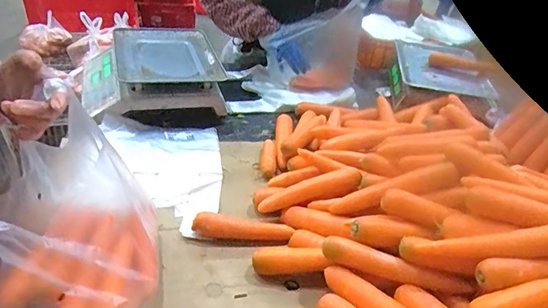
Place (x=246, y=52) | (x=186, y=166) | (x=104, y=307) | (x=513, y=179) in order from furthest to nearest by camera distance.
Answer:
(x=246, y=52)
(x=186, y=166)
(x=513, y=179)
(x=104, y=307)

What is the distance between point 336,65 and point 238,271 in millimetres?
702

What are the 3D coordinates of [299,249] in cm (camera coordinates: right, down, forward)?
(3.8, 14.2, 63.1)

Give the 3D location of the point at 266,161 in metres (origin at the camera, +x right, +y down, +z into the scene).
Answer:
(-0.015, 0.014, 0.820)

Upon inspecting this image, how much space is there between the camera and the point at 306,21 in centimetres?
108.0

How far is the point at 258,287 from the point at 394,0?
128.4 cm

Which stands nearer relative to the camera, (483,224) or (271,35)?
(483,224)

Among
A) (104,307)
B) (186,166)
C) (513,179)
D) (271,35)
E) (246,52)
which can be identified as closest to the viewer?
(104,307)

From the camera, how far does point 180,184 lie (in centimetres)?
76.3

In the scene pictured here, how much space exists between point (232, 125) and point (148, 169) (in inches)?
9.78

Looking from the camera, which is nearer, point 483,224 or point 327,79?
point 483,224

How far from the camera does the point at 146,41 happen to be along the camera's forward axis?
3.410 feet

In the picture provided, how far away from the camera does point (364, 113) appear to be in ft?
3.366

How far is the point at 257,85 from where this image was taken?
113.5cm

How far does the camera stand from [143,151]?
851mm

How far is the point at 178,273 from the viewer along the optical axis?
62.1 cm

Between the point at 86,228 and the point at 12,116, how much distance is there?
17.5cm

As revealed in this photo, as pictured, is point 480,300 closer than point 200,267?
Yes

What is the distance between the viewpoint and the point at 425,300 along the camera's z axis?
0.530 meters

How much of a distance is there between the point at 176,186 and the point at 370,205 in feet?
1.118

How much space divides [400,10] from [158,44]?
37.58 inches

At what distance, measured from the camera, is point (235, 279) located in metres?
0.619

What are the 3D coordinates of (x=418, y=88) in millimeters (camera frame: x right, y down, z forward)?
(356, -160, 1040)
